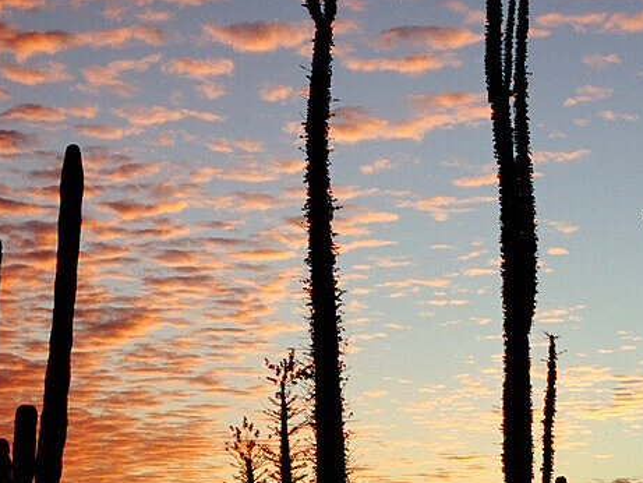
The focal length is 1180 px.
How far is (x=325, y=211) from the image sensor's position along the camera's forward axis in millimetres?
22159

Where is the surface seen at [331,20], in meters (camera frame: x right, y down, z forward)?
(0.20, -4.44, 23.72)

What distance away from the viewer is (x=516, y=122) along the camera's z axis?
76.0ft

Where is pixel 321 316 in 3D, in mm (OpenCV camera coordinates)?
(-7, 1365, 21839)

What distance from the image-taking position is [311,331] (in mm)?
21959

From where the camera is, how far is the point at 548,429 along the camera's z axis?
101 feet

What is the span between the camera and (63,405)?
52.6ft

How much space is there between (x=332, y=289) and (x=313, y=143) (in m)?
2.89

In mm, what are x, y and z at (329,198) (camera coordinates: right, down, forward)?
(152, -802, 22315)

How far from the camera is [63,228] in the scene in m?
16.7

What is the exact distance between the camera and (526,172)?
2312 centimetres

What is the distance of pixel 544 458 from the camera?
30742 mm

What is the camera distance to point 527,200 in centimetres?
2292
